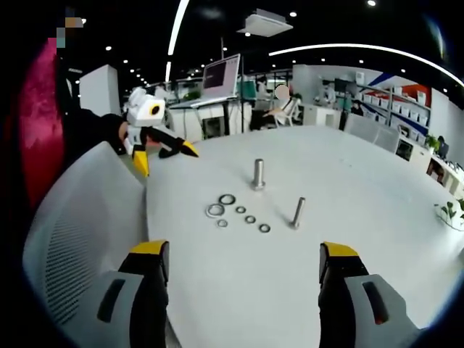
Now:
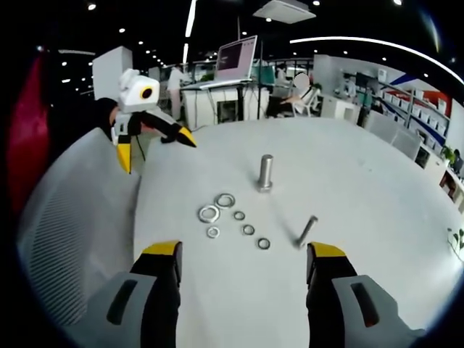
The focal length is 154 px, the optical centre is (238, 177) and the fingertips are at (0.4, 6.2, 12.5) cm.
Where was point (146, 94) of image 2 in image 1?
[154, 111]
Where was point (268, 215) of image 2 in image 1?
[265, 207]
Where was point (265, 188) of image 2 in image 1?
[259, 186]
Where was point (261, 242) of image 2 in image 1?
[262, 227]
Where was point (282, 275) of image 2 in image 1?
[283, 250]
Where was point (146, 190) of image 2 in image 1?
[155, 197]
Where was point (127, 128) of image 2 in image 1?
[140, 139]
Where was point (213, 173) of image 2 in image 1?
[214, 179]
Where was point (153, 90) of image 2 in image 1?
[160, 108]
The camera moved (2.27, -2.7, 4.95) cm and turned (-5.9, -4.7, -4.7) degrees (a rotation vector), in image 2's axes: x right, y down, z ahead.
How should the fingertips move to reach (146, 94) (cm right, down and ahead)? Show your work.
In image 1: (154, 111)
Lens distortion: too large to triangulate
Depth by eye ≈ 19.4 cm
Right of the camera ≈ -15.3 cm
Down from the camera ≈ -13.7 cm
Offset = (right, down, depth) - fingertips = (-15.3, -13.7, 19.4) - (0.4, 6.2, 12.5) = (-15.7, -19.9, 6.9) cm
Between the fingers? no
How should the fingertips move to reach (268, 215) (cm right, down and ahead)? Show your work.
In image 1: (265, 207)
Lens distortion: small
With the camera's turn undone = (265, 207) rotated by (5.9, 4.7, 4.7) degrees = (276, 194)
Disparity in y = 194 - 215 = -21 px
Pixels from centre = 194 - 177 = 17 px
Depth = (focal length × move down - pixels from centre × move ahead) / disparity = (154 × (-2.7) - 17 × 4.95) / (-21) = (-415.8 - 84.15) / (-21) = -499.95 / (-21) = 23.8 cm
Right of the camera ≈ 4.8 cm
Down from the camera ≈ 6.2 cm
Offset = (right, down, depth) - fingertips = (4.8, 6.2, 23.8) - (0.4, 6.2, 12.5) = (4.4, 0.0, 11.3) cm
Between the fingers? no
